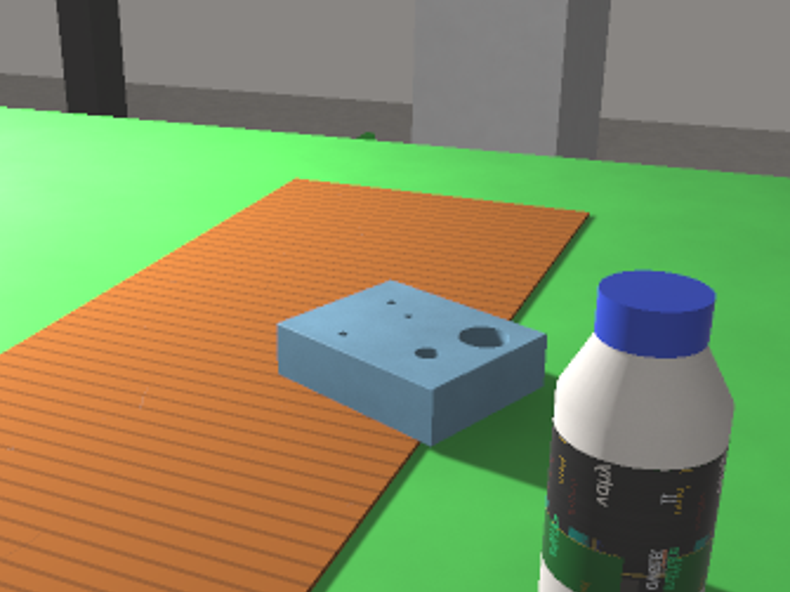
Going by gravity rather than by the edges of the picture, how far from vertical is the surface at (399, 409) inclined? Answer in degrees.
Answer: Approximately 0°.
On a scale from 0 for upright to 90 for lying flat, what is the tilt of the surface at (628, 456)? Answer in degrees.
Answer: Approximately 0°.
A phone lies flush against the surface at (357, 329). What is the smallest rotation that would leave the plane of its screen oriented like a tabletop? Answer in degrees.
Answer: Approximately 0°.
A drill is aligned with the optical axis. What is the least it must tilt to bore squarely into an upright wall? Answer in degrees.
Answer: Approximately 22°.
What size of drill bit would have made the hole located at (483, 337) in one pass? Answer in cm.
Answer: Approximately 2.1 centimeters.
